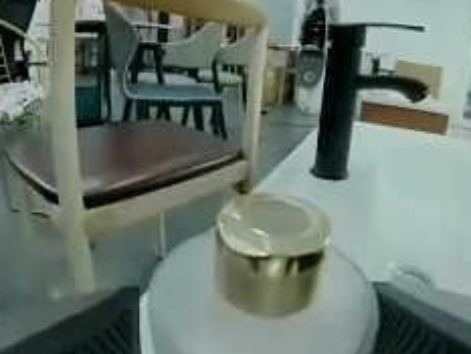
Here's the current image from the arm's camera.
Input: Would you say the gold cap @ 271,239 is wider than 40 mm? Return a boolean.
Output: False
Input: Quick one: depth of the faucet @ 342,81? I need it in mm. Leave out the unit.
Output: 327
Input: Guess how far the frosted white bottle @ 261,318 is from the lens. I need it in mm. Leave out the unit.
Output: 62
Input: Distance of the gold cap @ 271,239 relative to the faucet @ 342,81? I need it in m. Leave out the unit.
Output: 0.290
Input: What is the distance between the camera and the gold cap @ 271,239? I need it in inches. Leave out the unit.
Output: 2.5
